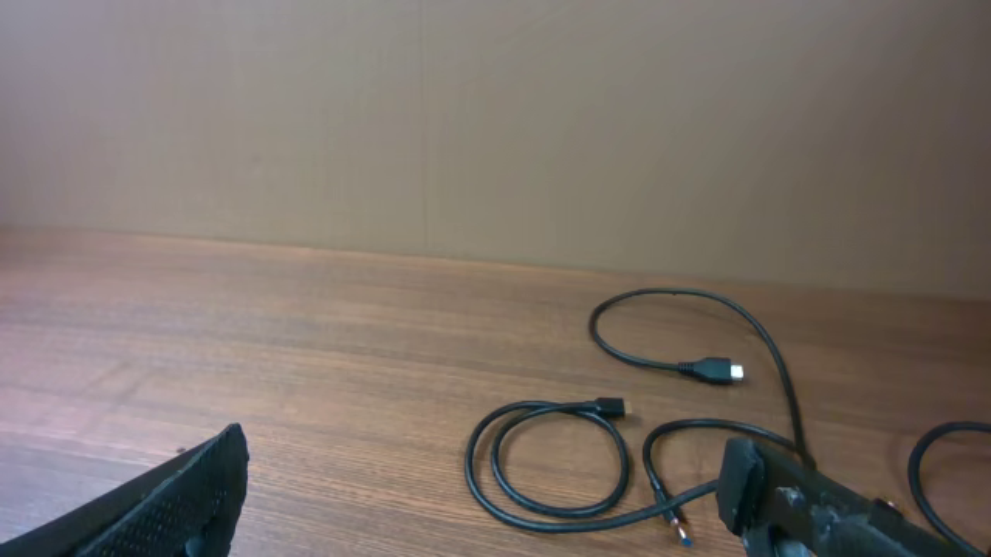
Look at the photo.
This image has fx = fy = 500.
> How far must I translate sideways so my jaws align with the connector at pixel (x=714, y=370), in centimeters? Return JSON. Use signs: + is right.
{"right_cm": 18.3}
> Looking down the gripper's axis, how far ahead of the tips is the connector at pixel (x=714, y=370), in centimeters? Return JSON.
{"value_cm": 27.4}
